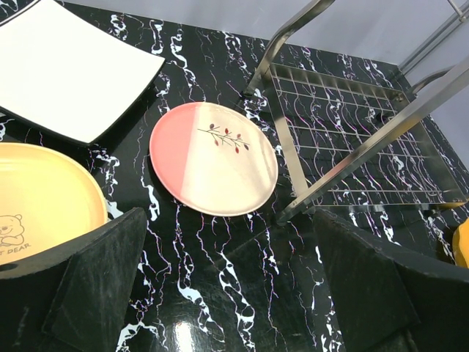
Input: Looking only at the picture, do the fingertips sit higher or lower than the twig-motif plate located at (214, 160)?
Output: lower
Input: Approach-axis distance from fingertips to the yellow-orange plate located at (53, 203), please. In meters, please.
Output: 0.11 meters
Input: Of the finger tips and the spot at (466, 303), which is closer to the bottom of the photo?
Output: the spot at (466, 303)
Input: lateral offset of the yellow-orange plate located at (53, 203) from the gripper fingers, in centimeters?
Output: 21 centimeters to the left
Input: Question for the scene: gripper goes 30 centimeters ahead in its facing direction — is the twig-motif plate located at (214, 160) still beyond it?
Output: no
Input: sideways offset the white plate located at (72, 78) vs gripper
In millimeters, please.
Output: 235 millimeters to the left
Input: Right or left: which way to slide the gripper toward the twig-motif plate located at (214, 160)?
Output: left
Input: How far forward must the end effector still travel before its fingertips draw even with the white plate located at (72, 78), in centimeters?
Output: 29 centimeters
